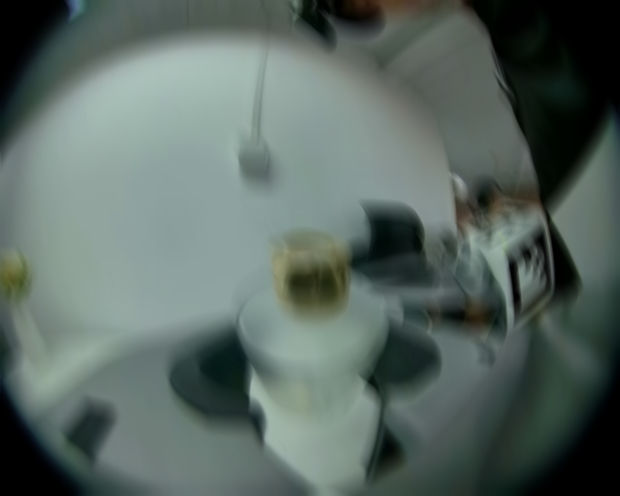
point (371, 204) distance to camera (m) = 0.59
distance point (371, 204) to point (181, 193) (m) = 0.70
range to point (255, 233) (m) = 0.42
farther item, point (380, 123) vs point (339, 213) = point (380, 123)
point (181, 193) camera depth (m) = 0.33
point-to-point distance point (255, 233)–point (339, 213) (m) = 0.31
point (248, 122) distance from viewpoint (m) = 0.39
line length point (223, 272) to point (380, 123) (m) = 1.03
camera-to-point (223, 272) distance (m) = 0.39
